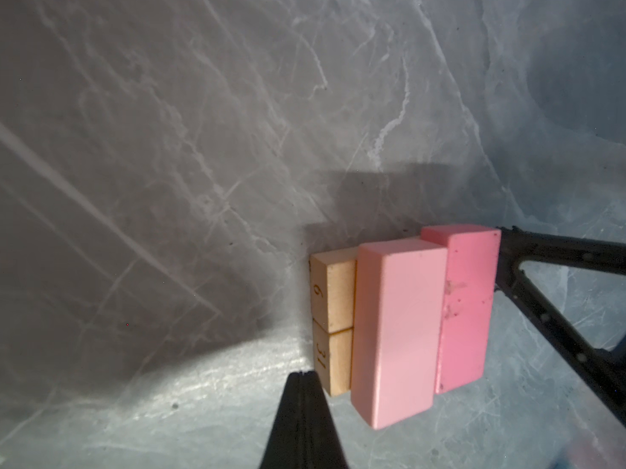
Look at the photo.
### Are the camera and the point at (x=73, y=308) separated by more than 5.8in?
no

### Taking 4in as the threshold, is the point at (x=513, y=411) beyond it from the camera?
yes

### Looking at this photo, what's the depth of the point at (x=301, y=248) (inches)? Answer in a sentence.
In this image, the depth of the point at (x=301, y=248) is roughly 4.4in.

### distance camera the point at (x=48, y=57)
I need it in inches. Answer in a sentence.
The point at (x=48, y=57) is at a depth of 2.8in.

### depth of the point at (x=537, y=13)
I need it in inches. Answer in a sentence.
The z-distance from the camera to the point at (x=537, y=13) is 5.8in.

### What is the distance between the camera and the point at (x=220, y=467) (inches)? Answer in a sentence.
Seen from the camera, the point at (x=220, y=467) lies at a depth of 4.5in.

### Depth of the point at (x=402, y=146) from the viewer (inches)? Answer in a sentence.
The distance from the camera to the point at (x=402, y=146) is 4.9in.

